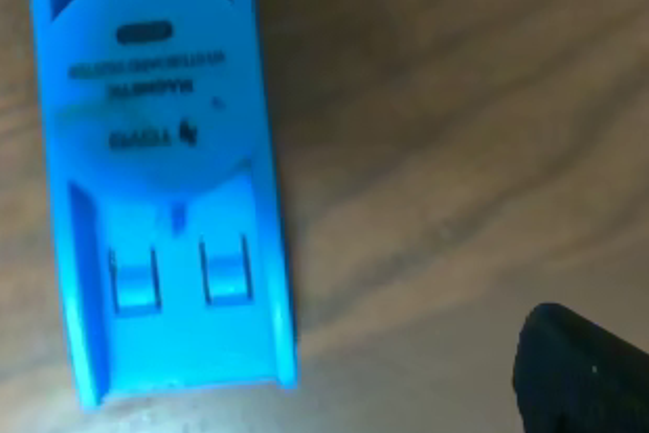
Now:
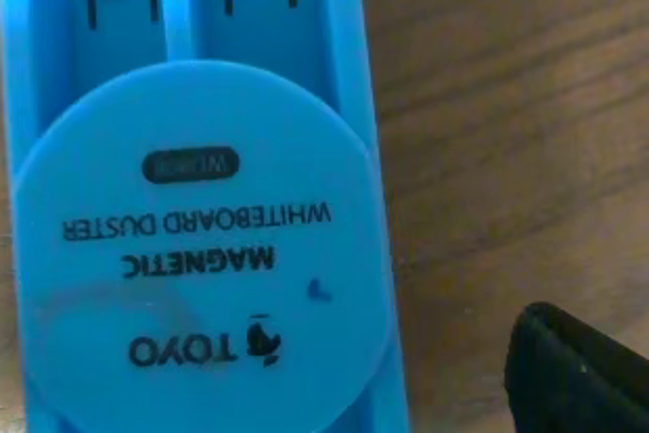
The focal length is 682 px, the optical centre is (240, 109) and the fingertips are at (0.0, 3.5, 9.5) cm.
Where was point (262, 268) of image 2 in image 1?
[186, 91]
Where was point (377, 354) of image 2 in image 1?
[252, 137]
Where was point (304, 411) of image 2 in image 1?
[212, 169]
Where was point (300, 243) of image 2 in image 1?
[208, 76]
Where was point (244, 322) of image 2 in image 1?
[177, 121]
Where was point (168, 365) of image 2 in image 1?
[133, 146]
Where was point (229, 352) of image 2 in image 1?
[168, 138]
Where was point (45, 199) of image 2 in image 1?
[58, 55]
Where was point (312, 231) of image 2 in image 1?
[215, 68]
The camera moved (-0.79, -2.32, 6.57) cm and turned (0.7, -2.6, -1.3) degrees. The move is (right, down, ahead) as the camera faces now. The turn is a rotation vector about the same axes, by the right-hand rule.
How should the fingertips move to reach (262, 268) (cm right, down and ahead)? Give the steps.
In image 1: (186, 91)
Lens distortion: small
Corrected for the turn = (186, 91) rotated by (-0.7, 2.6, 1.3) degrees = (217, 99)
Shift in y = 99 - 268 = -169 px
Pixels from centre = 99 - 109 = -10 px
Depth = (focal length * move down - pixels from centre * move ahead) / shift = (682 * (-2.32) - (-10) * 6.57) / (-169) = (-1582.24 - (-65.7)) / (-169) = -1516.54 / (-169) = 9.0 cm
Right of the camera = (x - centre x) * depth / focal length = (262 - 240) * 9.0 / 682 = 0.3 cm
Down from the camera = (y - centre y) * depth / focal length = (268 - 109) * 9.0 / 682 = 2.1 cm
Offset = (right, down, depth) - fingertips = (0.3, 2.1, 9.0) - (0.0, 3.5, 9.5) = (0.3, -1.4, -0.5) cm
Would the fingertips close on that exact spot? maybe
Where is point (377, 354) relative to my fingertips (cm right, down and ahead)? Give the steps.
In image 1: (252, 137)
Lens distortion: small
Corrected for the turn = (252, 137) rotated by (-0.7, 2.6, 1.3) degrees = (282, 146)
Shift in y = 146 - 354 = -208 px
Pixels from centre = 146 - 109 = 37 px
Depth = (focal length * move down - pixels from centre * move ahead) / shift = (682 * (-2.32) - 37 * 6.57) / (-208) = (-1582.24 - 243.09) / (-208) = -1825.33 / (-208) = 8.8 cm
Right of the camera = (x - centre x) * depth / focal length = (377 - 240) * 8.8 / 682 = 1.8 cm
Down from the camera = (y - centre y) * depth / focal length = (354 - 109) * 8.8 / 682 = 3.2 cm
Offset = (right, down, depth) - fingertips = (1.8, 3.2, 8.8) - (0.0, 3.5, 9.5) = (1.8, -0.3, -0.7) cm
Would the fingertips close on that exact spot? yes
